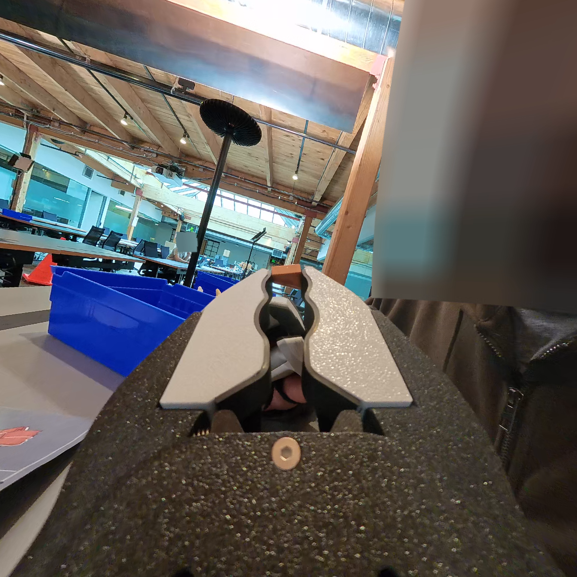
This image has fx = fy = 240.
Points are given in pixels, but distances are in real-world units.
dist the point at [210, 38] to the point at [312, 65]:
86.1 centimetres
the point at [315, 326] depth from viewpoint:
8.7 centimetres
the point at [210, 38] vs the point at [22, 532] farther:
The point at [210, 38]
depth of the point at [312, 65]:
203.2 centimetres
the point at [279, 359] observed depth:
19.6 centimetres
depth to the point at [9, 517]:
14.1 centimetres
